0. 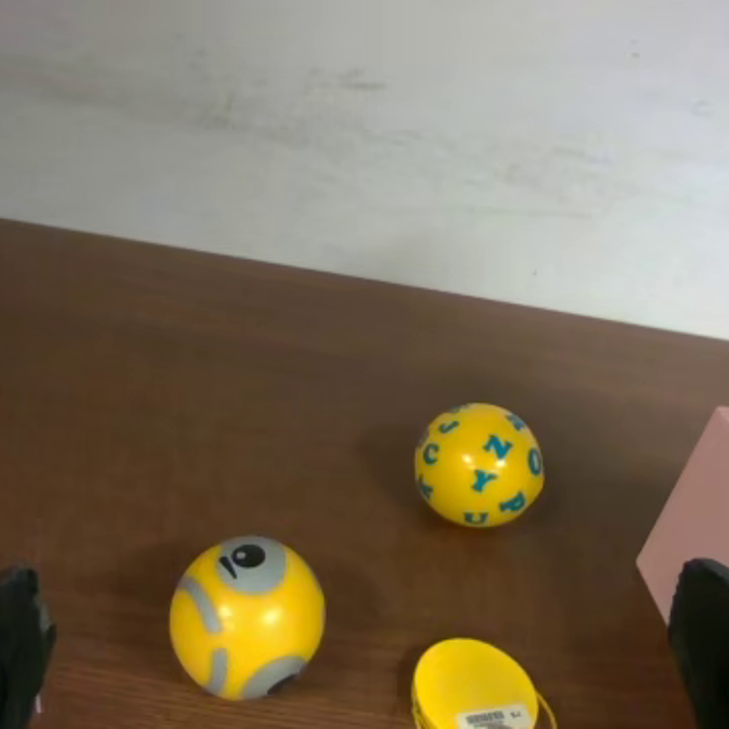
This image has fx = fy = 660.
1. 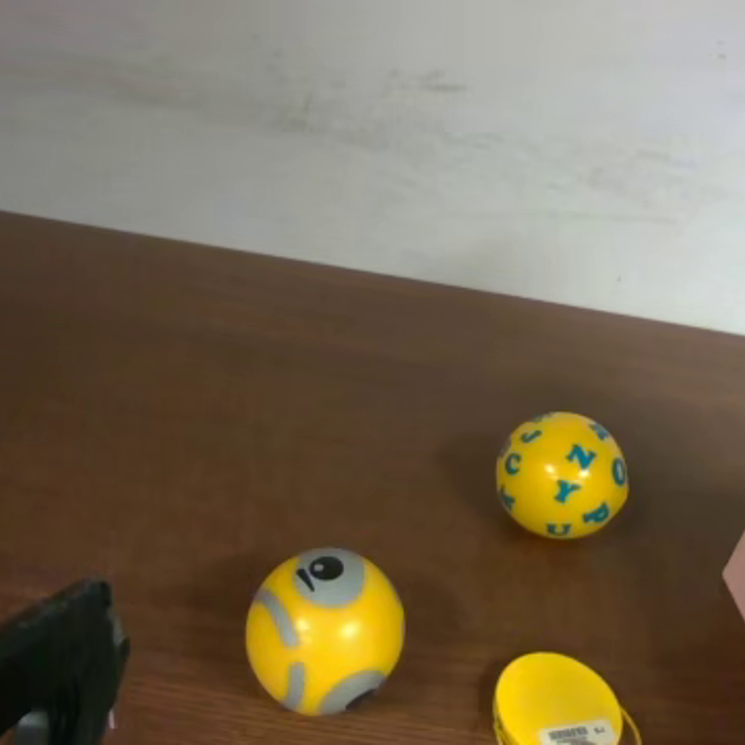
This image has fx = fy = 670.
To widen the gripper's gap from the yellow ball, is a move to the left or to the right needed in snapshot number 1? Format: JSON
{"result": "left"}

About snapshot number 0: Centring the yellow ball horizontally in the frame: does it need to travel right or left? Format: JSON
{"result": "left"}

